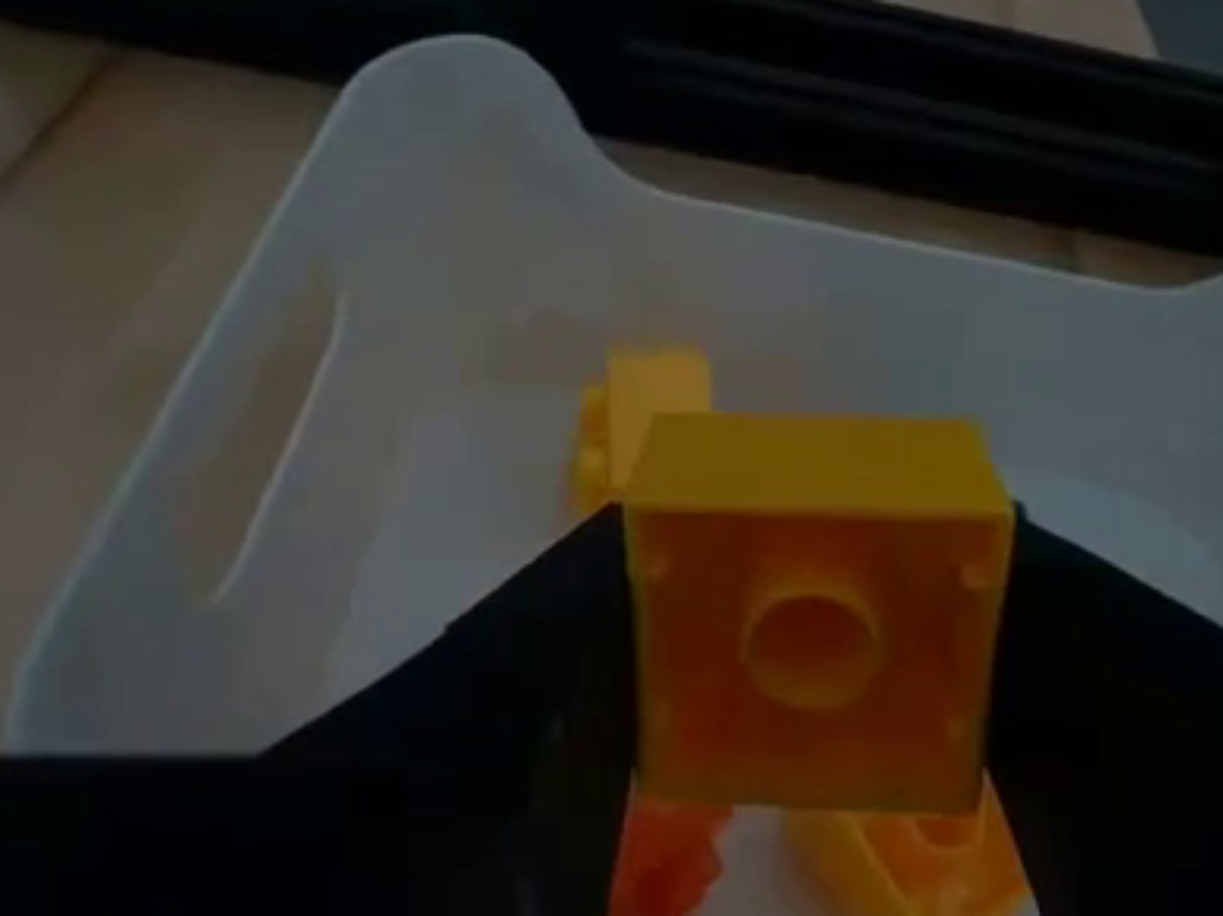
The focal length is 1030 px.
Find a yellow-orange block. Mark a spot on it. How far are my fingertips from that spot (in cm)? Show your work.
Where the fingertips would meet: at (816, 564), depth ≈ 11.0 cm
Yellow-orange block: at (822, 527), depth ≈ 8.4 cm
Forward = object depth - fingertip depth = 8.4 - 11.0 = -2.6 cm
Right of the fingertips ≈ -0.2 cm
Down from the fingertips ≈ -0.7 cm
Distance = sqrt(forward^2 + right^2 + down^2) = sqrt((-2.6)^2 + (-0.2)^2 + (-0.7)^2) = 2.7 cm
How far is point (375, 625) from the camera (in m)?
0.181
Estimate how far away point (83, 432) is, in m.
0.198
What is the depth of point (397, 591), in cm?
18.6
